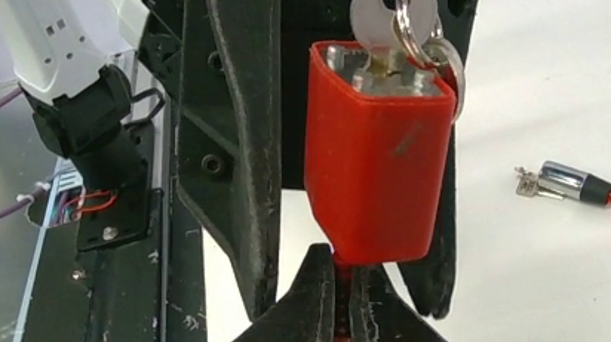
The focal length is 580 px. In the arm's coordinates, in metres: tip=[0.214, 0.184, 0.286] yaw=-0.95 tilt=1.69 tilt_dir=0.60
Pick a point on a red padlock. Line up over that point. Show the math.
Red padlock: at (378, 128)
Going straight down, the gripper lands at: (346, 258)
Offset right in the picture ≈ 0.015 m
Offset up in the picture ≈ -0.018 m, after correcting for the viewing angle (in raw pixels, the point is above the landing spot)
Picture right, in the arm's axes = (cos(yaw), sin(yaw)) = (cos(-0.95), sin(-0.95)) = (0.582, -0.813)
Picture up, in the arm's axes = (-sin(yaw), cos(yaw)) = (0.813, 0.582)
Move = offset right × picture right + offset up × picture up = 0.015 × (0.582, -0.813) + (-0.018) × (0.813, 0.582) = (-0.006, -0.023) m
Target = tip + move = (0.214, 0.184) + (-0.006, -0.023) = (0.208, 0.161) m
Distance to move = √((-0.006)² + (-0.023)²) = 0.024 m
Already lined up (within 0.02 m)? 0.024 ≥ 0.02, so no
